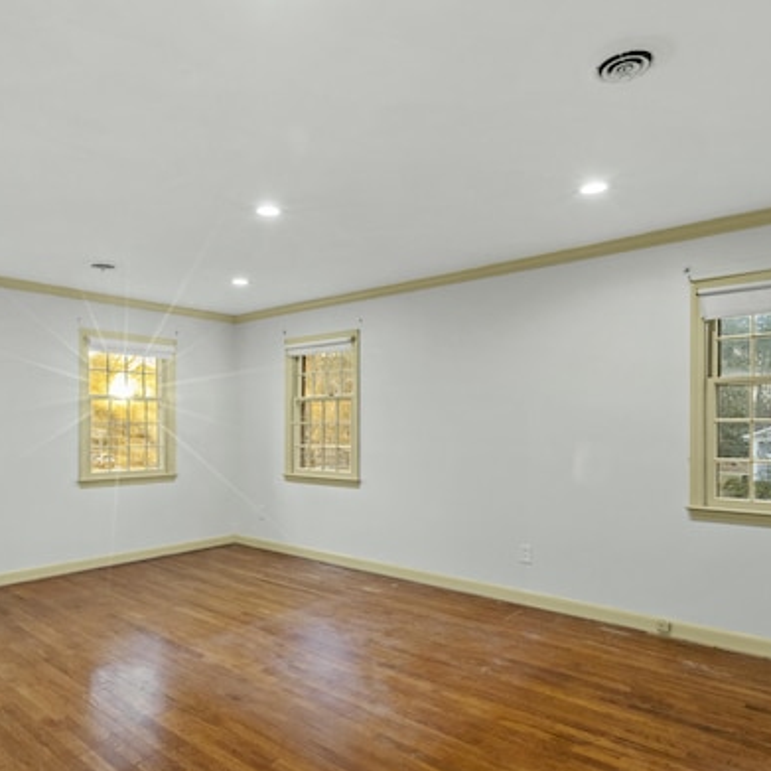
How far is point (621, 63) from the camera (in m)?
2.132
